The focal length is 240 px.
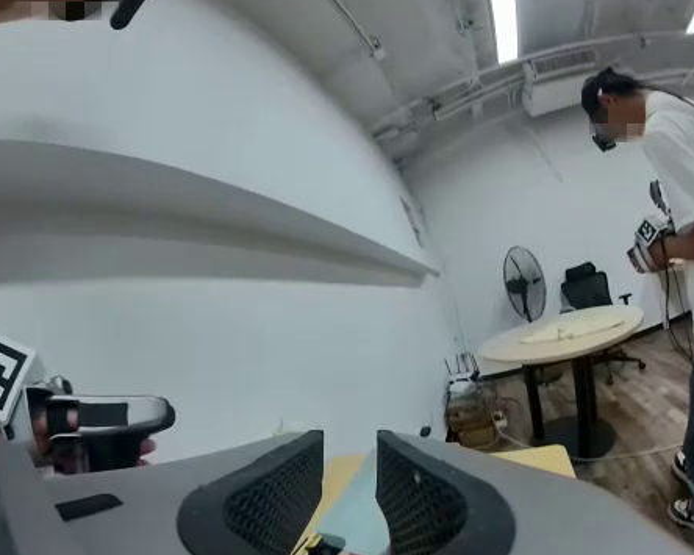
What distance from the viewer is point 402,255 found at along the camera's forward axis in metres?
1.46

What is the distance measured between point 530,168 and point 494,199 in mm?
590

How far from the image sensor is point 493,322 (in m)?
2.48

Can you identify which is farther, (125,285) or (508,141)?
(508,141)

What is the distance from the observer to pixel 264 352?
0.56m

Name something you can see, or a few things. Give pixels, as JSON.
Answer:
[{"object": "pan", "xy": [363, 513]}]

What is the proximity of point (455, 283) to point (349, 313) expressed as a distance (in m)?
2.19

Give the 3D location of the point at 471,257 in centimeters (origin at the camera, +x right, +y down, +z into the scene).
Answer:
(147.1, -27.2, 266.7)

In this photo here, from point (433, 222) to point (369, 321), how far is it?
224.9 centimetres

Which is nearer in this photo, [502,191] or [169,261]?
[169,261]

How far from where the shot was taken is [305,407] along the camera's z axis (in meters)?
0.59

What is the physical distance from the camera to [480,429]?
1.36 metres

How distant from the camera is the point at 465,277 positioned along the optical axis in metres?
2.69

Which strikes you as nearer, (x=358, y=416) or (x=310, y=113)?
(x=358, y=416)

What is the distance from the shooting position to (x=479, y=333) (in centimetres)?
255.1

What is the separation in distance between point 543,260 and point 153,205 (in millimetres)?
3148

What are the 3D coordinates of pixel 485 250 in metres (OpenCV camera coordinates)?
(1.610, -0.348, 2.585)

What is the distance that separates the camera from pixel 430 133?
8.810 ft
